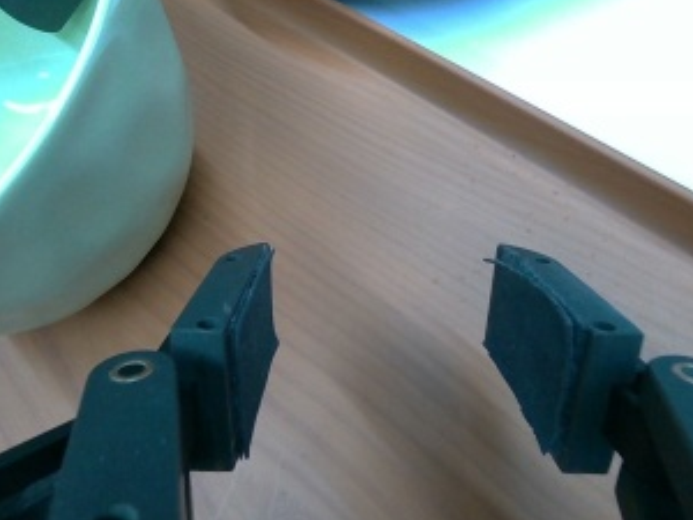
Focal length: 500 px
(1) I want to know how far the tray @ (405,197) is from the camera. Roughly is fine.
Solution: 14 centimeters
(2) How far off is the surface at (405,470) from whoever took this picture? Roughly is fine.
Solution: 12 centimeters
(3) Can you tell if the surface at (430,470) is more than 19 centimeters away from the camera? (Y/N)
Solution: N
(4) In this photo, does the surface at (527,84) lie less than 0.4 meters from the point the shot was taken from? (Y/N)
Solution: Y
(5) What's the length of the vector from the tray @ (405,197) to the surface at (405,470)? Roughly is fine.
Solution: 7 centimeters
